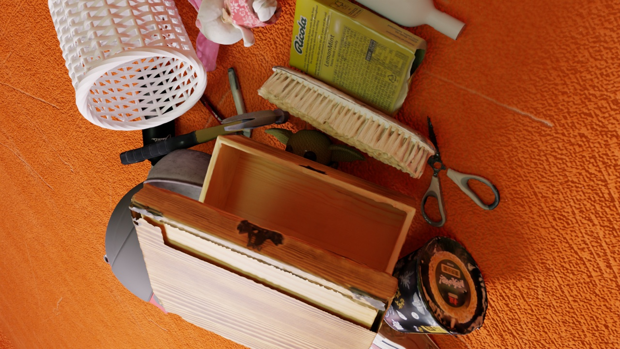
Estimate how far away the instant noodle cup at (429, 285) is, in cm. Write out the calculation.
Opposite edges: (389, 306), (487, 306)
Physical size ~ 14.4 cm
Size in the image = 487 - 389 = 98 px
Focal length ~ 440 px
Distance from the camera = focal length * physical size / size in the image = 440 * 14.4 / 98 = 64.7 cm
